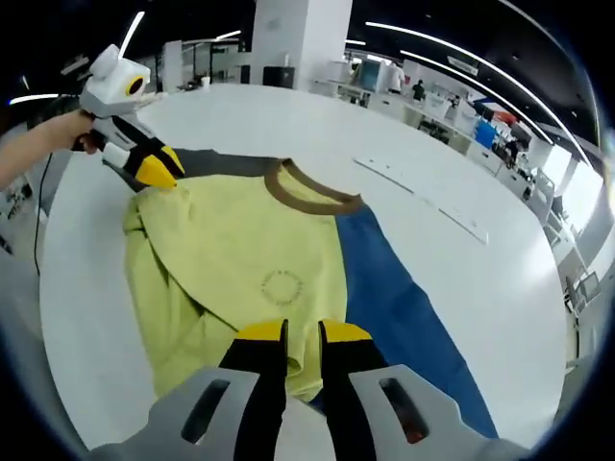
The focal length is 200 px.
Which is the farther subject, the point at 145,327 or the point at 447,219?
the point at 447,219

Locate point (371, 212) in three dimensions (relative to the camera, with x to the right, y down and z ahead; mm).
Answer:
(80, -22, 233)

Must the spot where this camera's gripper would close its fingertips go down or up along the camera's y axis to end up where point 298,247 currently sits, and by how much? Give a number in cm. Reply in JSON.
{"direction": "up", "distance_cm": 4.0}

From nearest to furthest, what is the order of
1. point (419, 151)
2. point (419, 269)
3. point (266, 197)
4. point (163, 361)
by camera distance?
1. point (163, 361)
2. point (419, 269)
3. point (266, 197)
4. point (419, 151)

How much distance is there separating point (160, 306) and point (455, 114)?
2.424 m

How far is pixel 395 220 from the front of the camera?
247mm

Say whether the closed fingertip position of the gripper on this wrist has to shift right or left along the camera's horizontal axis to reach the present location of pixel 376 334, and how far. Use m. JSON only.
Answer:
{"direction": "right", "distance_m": 0.046}

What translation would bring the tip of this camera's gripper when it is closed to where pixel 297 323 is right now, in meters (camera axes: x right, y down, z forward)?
(-0.016, 0.011, 0.010)

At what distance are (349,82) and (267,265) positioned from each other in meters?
2.535

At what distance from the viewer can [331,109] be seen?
2.067 ft

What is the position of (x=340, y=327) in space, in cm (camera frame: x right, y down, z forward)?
(1.9, 4.9, 9.5)

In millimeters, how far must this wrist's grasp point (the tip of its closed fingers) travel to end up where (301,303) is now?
27

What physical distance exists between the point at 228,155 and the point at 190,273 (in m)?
0.229

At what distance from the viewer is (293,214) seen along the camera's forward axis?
0.225m

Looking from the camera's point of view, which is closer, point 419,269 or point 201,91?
point 419,269

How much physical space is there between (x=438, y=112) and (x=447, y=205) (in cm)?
194.1

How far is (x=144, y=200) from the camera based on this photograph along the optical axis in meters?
0.189

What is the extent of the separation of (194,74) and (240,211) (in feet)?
23.469

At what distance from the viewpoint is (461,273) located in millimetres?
196

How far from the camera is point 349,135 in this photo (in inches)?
17.55

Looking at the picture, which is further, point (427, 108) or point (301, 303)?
point (427, 108)

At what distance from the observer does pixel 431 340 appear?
5.40 inches

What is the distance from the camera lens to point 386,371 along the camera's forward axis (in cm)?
5.5

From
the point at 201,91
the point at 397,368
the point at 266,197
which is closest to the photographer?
the point at 397,368

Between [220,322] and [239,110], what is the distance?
612 mm

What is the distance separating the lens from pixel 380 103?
172.9 centimetres

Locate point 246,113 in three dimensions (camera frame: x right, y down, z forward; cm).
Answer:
(-17.0, -34.6, 51.0)
